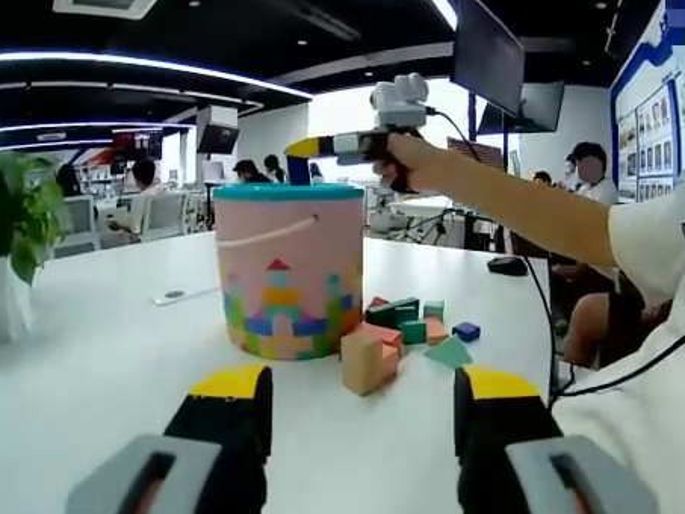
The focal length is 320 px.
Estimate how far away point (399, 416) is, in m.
0.260
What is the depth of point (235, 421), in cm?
7.0
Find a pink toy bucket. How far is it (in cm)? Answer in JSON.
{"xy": [289, 241], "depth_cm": 32.9}
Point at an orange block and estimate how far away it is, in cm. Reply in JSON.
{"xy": [436, 328], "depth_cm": 40.7}
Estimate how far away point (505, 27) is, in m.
0.989
